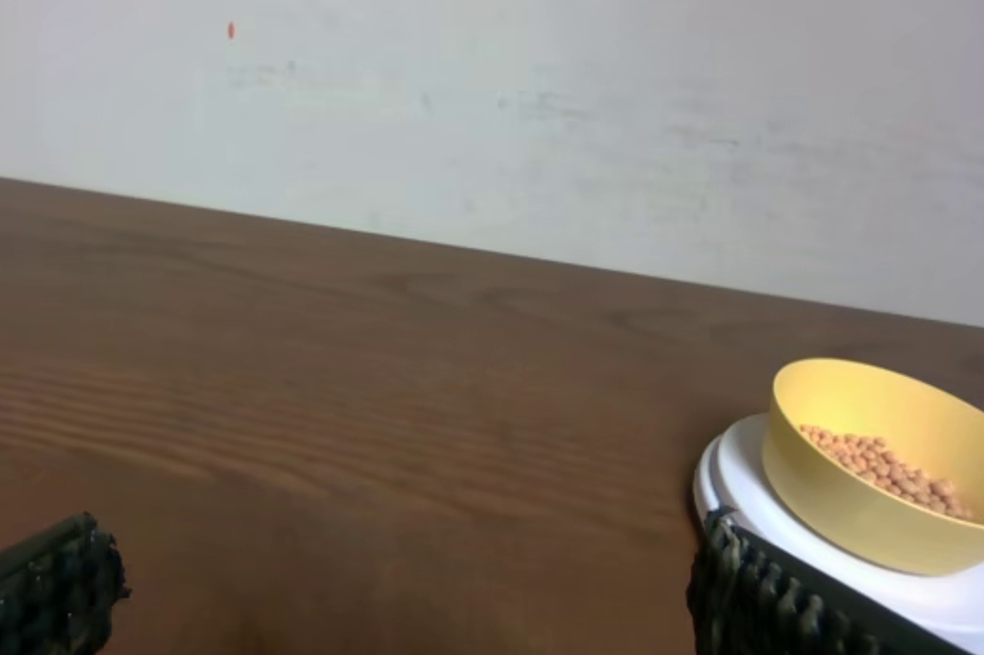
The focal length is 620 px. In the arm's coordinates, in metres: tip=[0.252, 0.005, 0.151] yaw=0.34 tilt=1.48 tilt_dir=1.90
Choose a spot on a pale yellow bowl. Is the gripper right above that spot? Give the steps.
Pale yellow bowl: at (843, 396)
Where the gripper would land: below the picture
Offset right in the picture ≈ 0.251 m
Offset up in the picture ≈ 0.208 m
Picture right, in the arm's axes = (cos(yaw), sin(yaw)) = (cos(0.34), sin(0.34)) = (0.943, 0.333)
Picture up, in the arm's axes = (-sin(yaw), cos(yaw)) = (-0.333, 0.943)
Move = offset right * picture right + offset up * picture up = 0.251 * (0.943, 0.333) + 0.208 * (-0.333, 0.943) = (0.167, 0.280) m
New position = tip + move = (0.252, 0.005) + (0.167, 0.280) = (0.419, 0.285) m
Distance to move = sqrt(0.167^2 + 0.280^2) = 0.326 m
Lined up (within 0.02 m)? 0.326 >= 0.02, so no
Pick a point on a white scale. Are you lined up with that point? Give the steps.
White scale: at (960, 604)
Where the gripper would land: below the picture
Offset right in the picture ≈ 0.254 m
Offset up in the picture ≈ 0.102 m
Picture right, in the arm's axes = (cos(yaw), sin(yaw)) = (cos(0.34), sin(0.34)) = (0.943, 0.333)
Picture up, in the arm's axes = (-sin(yaw), cos(yaw)) = (-0.333, 0.943)
Move = offset right * picture right + offset up * picture up = 0.254 * (0.943, 0.333) + 0.102 * (-0.333, 0.943) = (0.206, 0.181) m
New position = tip + move = (0.252, 0.005) + (0.206, 0.181) = (0.458, 0.186) m
Distance to move = sqrt(0.206^2 + 0.181^2) = 0.274 m
Lined up (within 0.02 m)? 0.274 >= 0.02, so no
